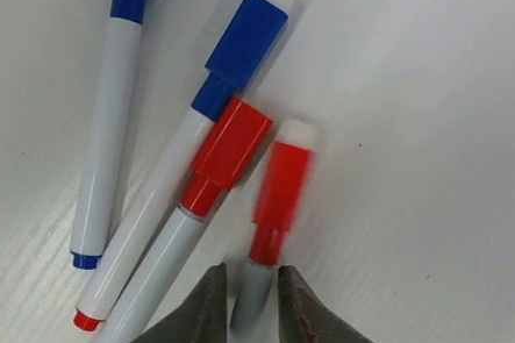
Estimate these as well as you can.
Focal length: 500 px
What distance separates the thin white pen barrel at pixel <121, 48> from the camera in inches? Tell me briefly.
About 5.5 inches.

Verify: width of the red cap at pixel <234, 136> > 0.99 inches? (Y/N)
N

how big is the red cap at pixel <234, 136> lengthwise
Measure in inches. Tell me briefly.
1.4 inches.

How far does the camera sit from the red cap at pixel <234, 136> in inches? Tell me briefly.
5.5 inches or so.

